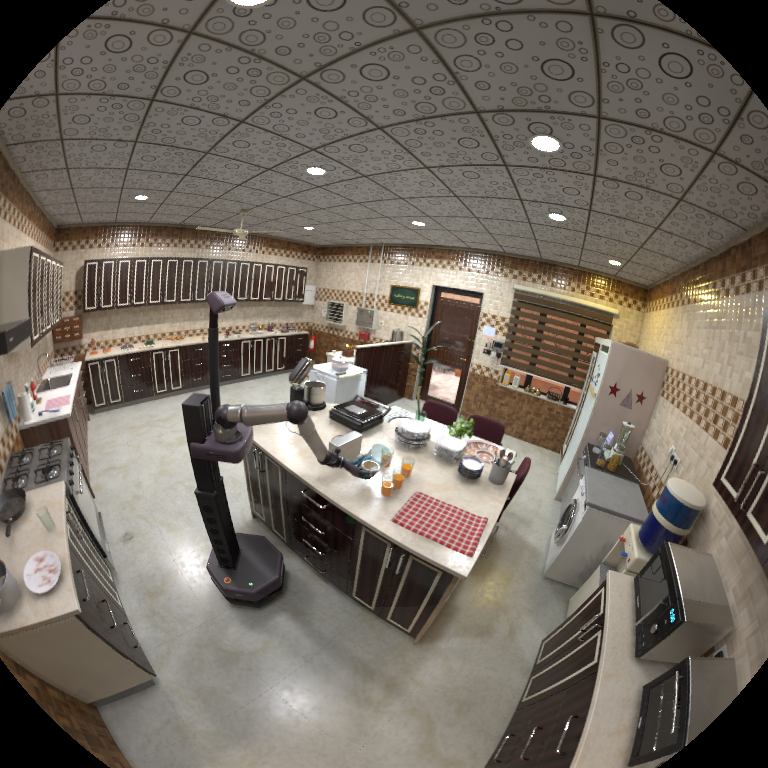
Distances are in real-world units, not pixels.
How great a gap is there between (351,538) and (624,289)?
4650 mm

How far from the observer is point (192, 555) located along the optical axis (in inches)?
61.13

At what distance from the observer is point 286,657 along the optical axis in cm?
104.7

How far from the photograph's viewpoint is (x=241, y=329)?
5.33 m

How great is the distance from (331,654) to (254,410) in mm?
1527

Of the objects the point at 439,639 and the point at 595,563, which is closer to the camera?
the point at 439,639

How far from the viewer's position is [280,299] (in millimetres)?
5553

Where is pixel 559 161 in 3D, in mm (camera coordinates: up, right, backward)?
(1342, 1059, -1106)

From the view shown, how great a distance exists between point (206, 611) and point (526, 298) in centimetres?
521.1

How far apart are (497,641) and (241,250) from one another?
21.779 ft

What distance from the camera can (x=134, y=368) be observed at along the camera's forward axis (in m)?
3.23

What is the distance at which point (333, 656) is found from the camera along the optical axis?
1.12 metres

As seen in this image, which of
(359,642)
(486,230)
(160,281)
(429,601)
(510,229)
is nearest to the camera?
(429,601)

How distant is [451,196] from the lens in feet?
7.27

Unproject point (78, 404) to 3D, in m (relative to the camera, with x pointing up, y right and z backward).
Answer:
(-0.240, -3.583, -1.933)

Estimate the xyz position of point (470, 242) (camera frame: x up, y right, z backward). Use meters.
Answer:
(2.199, 1.344, -3.906)

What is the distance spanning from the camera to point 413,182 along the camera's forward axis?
204.6cm

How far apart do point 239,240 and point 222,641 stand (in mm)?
5953

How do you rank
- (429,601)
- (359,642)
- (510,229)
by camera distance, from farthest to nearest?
(510,229)
(359,642)
(429,601)

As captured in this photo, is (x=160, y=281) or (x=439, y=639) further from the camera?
(x=160, y=281)

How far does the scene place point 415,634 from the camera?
48.03 inches

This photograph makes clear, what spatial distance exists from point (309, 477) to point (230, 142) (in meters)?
2.32
